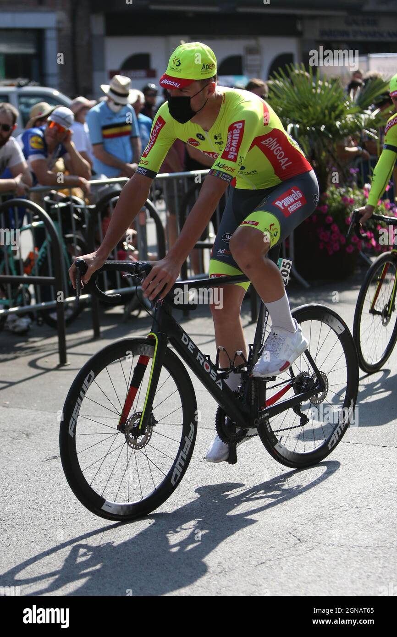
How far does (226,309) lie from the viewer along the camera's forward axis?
4.04 metres

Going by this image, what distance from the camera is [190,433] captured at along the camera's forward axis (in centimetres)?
385

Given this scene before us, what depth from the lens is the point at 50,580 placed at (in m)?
3.24

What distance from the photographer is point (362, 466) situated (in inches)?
168

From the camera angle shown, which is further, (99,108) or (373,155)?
(373,155)

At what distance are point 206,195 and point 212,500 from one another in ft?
4.69

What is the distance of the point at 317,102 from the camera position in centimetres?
902

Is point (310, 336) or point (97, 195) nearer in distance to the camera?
point (310, 336)

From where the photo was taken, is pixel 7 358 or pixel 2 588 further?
pixel 7 358

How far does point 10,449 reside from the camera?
4770 millimetres

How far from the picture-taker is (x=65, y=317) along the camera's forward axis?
8.05 m

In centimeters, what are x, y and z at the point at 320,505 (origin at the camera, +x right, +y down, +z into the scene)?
(55, 85, 380)

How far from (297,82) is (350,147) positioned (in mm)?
1005

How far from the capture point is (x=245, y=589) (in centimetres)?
309

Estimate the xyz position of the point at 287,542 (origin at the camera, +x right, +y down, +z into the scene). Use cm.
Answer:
(37, 92, 347)

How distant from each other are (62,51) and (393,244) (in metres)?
20.6

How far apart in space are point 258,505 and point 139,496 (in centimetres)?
55

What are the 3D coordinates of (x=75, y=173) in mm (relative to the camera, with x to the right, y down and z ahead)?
(-1207, -1424, 8281)

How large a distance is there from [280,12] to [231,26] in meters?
1.92

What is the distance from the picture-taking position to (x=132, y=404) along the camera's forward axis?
3615mm

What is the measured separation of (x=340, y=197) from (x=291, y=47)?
22.1 metres
